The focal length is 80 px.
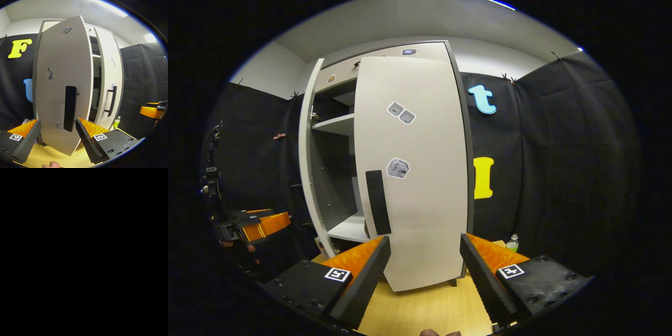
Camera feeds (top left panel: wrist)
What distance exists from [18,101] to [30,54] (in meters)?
0.684

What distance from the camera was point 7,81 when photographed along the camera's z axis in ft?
1.642

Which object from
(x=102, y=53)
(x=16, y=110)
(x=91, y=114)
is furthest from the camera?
(x=16, y=110)

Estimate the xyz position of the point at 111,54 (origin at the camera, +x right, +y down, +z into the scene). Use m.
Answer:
(0.119, -0.129, 0.261)

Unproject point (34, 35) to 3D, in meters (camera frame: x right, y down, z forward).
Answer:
(-0.603, -0.799, 0.665)

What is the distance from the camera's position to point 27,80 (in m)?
0.661

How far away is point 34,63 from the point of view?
0.293 meters

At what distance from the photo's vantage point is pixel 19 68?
23.45 inches

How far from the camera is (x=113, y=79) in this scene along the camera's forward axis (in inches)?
10.44

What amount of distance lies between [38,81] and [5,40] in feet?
3.521

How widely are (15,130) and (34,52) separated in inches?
38.18

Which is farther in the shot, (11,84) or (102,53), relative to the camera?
(11,84)

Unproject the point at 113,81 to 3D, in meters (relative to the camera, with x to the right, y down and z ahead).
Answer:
(0.108, -0.012, 0.259)

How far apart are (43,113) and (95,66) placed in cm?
60.4

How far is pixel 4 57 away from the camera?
45.0 cm

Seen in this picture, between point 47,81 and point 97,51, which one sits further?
point 97,51

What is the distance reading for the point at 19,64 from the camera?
590mm

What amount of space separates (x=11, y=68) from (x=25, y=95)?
43.2 centimetres

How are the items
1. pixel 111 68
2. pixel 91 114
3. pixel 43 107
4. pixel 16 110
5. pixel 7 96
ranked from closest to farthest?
pixel 111 68, pixel 43 107, pixel 91 114, pixel 7 96, pixel 16 110

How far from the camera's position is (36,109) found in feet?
0.984

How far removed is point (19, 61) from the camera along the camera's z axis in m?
0.593

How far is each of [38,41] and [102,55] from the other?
0.350m

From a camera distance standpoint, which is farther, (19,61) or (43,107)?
(19,61)
